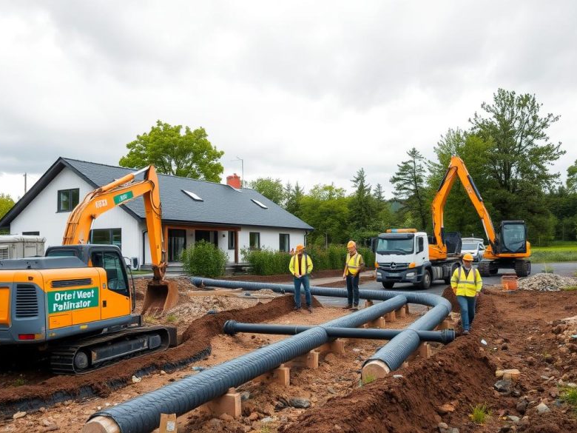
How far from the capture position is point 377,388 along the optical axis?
5.80 m

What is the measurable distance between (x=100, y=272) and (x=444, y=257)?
17.6 metres

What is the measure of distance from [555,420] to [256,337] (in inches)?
288

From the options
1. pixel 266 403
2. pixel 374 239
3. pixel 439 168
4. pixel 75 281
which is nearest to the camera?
pixel 266 403

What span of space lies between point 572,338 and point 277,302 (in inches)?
307

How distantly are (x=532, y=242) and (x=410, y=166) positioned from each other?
2064 centimetres

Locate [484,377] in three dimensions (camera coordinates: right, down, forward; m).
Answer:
(2.76, 2.26, 7.61)

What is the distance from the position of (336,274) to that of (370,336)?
23.8 metres

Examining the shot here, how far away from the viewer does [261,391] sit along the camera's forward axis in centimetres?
744

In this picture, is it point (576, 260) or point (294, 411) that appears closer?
point (294, 411)

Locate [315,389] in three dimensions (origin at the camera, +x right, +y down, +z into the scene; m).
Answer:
(0.39, 2.47, 7.82)

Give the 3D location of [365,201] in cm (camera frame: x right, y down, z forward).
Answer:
(736, -142, 5239)

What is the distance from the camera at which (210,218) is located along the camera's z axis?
29847 mm

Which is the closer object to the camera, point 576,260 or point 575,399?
point 575,399

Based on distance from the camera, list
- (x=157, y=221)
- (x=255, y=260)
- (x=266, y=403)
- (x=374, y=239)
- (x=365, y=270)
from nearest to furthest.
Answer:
(x=266, y=403) → (x=157, y=221) → (x=374, y=239) → (x=255, y=260) → (x=365, y=270)

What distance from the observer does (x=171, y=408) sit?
5.33 meters

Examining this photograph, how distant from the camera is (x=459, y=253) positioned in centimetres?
2530

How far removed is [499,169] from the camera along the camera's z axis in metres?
53.3

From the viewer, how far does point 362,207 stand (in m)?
52.3

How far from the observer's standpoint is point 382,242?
22.0m

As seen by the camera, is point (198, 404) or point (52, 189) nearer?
point (198, 404)

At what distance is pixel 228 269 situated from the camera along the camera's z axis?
94.9 ft

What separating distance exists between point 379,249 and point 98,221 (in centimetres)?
1524
